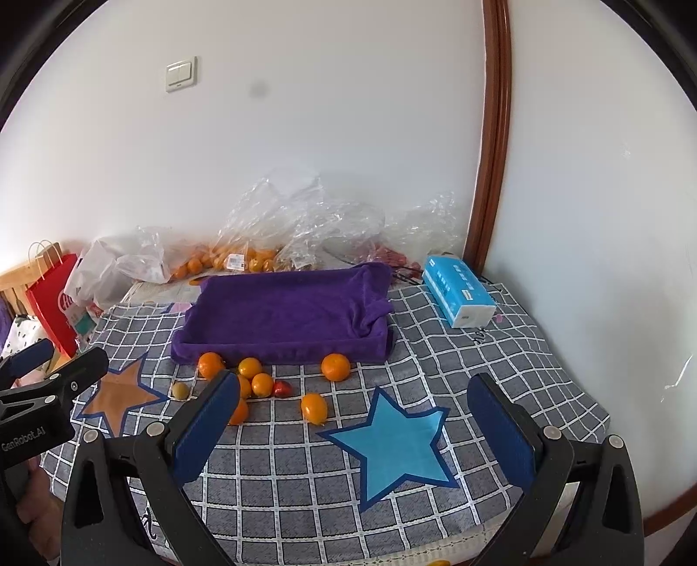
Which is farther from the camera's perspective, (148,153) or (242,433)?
(148,153)

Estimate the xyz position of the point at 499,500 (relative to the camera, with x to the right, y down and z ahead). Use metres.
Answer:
(0.170, 0.239, 0.210)

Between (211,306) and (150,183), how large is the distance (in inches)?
17.19

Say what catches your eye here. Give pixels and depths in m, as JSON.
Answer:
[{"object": "blue star", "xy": [391, 439], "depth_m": 0.290}, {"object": "blue tissue pack", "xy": [457, 296], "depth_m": 0.440}, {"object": "purple cloth-lined tray", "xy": [282, 313], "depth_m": 0.477}]

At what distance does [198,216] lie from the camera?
0.608m

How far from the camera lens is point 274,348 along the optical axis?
370 mm

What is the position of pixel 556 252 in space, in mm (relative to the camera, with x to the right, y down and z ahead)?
(431, -94, 445)

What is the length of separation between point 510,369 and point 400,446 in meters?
0.223

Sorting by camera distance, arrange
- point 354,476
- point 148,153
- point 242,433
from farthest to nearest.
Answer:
point 148,153 → point 242,433 → point 354,476

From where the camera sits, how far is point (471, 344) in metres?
0.416

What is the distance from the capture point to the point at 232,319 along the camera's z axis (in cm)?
45.4

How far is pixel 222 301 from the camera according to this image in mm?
486

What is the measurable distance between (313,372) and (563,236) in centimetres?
54.6

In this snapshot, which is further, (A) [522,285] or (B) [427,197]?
(B) [427,197]

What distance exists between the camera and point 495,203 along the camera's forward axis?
62.7 centimetres

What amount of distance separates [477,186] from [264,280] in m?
0.608

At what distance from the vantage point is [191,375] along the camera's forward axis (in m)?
0.348

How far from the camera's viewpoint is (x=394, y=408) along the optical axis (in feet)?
1.083
